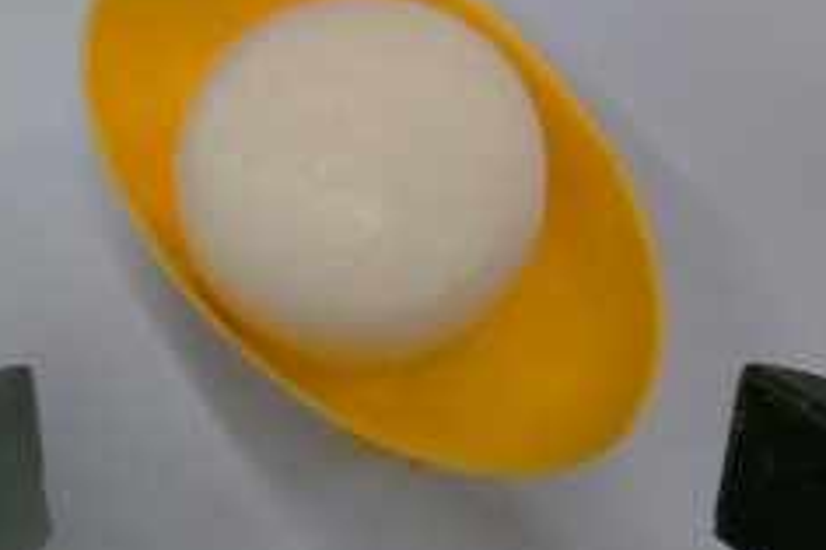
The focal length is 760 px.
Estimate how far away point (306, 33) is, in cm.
14.1
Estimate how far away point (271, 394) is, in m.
0.183
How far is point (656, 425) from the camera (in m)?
0.174
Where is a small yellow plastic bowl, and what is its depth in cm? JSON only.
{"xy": [516, 404], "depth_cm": 14.6}
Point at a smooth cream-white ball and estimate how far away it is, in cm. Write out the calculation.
Position in the image: (358, 166)
Opposite edges: (176, 178), (544, 178)
Span in the image = 544 - 176 = 368 px
Physical span ≈ 6.7 cm
Distance = focal length · physical span / span in the image = 760 · 6.7 / 368 = 13.8 cm
